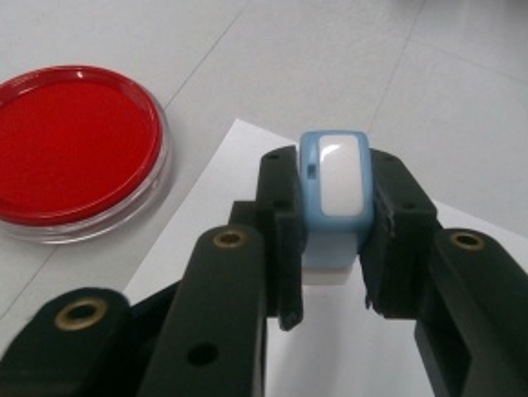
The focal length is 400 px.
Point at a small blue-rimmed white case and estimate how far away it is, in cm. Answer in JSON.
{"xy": [335, 165], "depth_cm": 9.7}
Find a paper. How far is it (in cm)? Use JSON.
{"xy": [349, 388], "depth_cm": 13.5}
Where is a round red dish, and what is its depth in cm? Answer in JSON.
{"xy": [59, 139], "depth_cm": 15.5}
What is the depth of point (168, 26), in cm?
21.1
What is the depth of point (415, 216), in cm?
8.3
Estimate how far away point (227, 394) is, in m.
0.05
